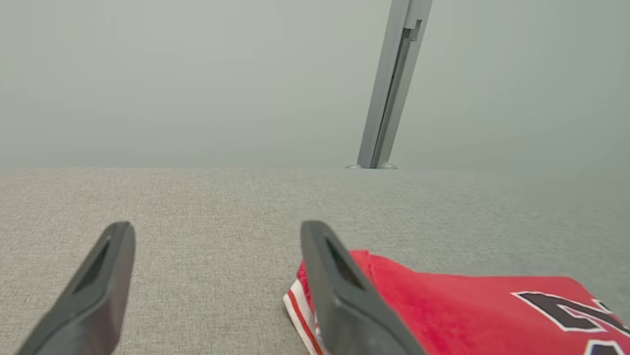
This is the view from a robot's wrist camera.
- From where this photo was taken, how far away is the surface at (380, 4) in inches?
= 29.9
- Let me know the depth of the surface at (238, 354). Report lengths in inches.
= 9.7
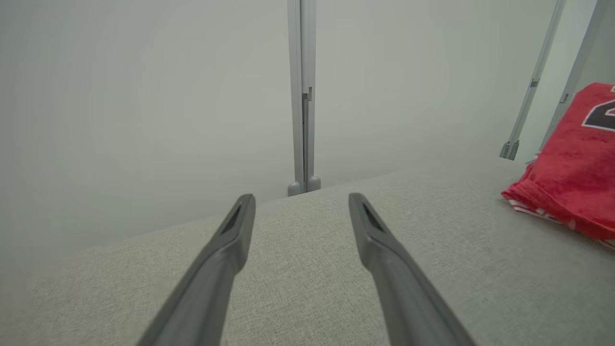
- From where this photo was taken, how far away is the surface at (227, 59) in inches?
= 20.9
- Let me know the depth of the surface at (246, 326). Report lengths in inches.
= 7.9
